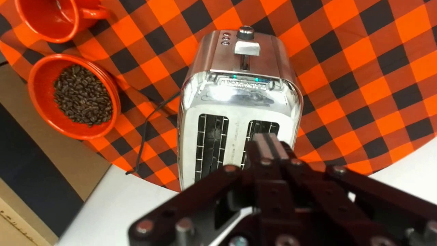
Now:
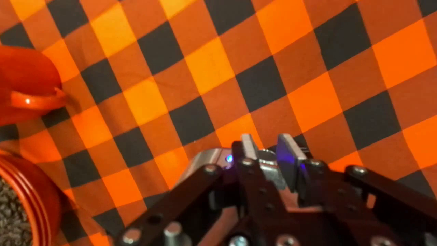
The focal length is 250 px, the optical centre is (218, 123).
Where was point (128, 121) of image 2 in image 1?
[154, 23]
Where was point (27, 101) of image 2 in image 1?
[91, 14]
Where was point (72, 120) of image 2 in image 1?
[113, 28]
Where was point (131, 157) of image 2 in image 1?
[158, 48]
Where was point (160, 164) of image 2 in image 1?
[179, 49]
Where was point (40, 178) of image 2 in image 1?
[103, 69]
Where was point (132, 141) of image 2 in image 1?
[158, 37]
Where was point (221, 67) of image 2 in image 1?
out of view
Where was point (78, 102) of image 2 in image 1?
[114, 14]
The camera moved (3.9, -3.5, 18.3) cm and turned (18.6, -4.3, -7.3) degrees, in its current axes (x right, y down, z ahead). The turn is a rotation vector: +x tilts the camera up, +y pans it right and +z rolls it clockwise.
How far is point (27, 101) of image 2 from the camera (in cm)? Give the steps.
In image 1: (91, 14)
Lens distortion: small
With the camera's turn undone = (91, 14) rotated by (-18.6, 4.3, 7.3) degrees = (132, 91)
Disparity in x = 132 - 27 = 105 px
Pixels from centre = 132 - 218 = -86 px
Depth = (focal length * move right - pixels from centre * move ahead) / disparity = (250 * 3.9 - (-86) * 18.3) / 105 = (975 - (-1573.8)) / 105 = 2548.8 / 105 = 24.3 cm
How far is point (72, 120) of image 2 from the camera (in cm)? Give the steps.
In image 1: (113, 28)
Lens distortion: small
With the camera's turn undone = (113, 28) rotated by (-18.6, 4.3, 7.3) degrees = (148, 104)
Disparity in x = 148 - 72 = 76 px
Pixels from centre = 148 - 218 = -70 px
Depth = (focal length * move right - pixels from centre * move ahead) / disparity = (250 * 3.9 - (-70) * 18.3) / 76 = (975 - (-1281)) / 76 = 2256 / 76 = 29.7 cm
